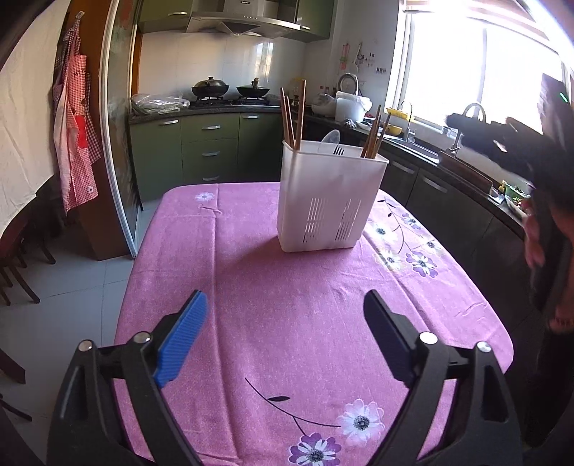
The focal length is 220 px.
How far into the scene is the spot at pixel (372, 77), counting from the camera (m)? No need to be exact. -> 1.39 meters
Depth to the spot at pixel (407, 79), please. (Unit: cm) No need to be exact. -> 123 centimeters
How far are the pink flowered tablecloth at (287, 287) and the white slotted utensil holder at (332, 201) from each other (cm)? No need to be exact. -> 13 centimeters
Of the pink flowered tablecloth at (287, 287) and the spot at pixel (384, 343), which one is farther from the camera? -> The pink flowered tablecloth at (287, 287)
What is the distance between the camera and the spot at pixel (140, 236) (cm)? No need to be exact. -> 135 centimeters
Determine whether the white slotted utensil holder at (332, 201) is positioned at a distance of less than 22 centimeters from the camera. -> Nope
